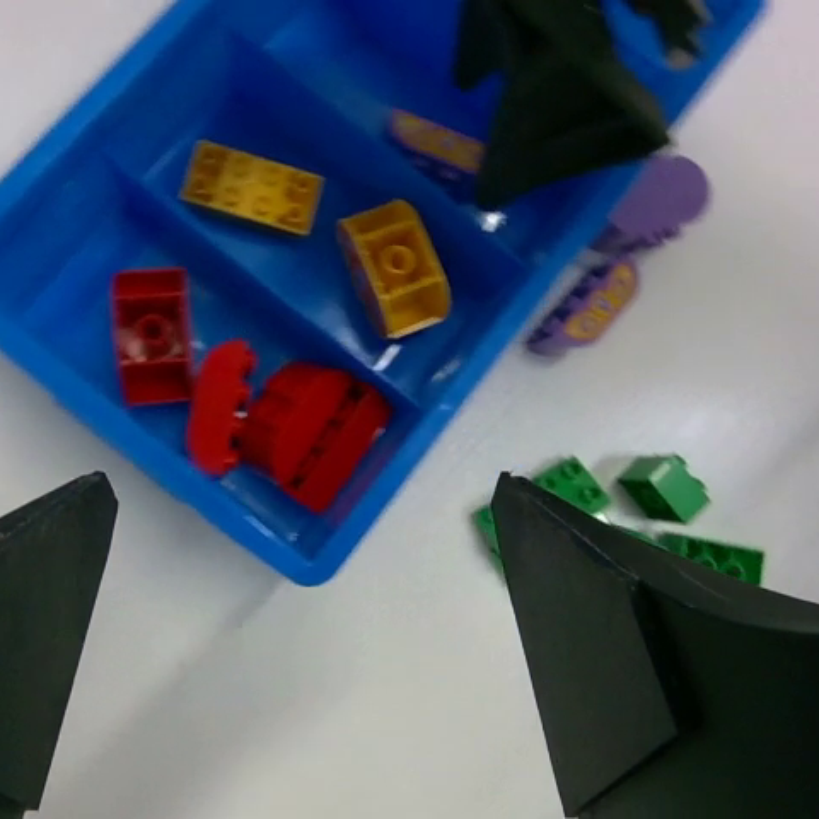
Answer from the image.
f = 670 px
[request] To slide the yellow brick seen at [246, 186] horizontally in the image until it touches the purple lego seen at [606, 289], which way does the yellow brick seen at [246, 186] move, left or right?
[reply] right
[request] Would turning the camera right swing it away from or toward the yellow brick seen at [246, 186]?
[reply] away from
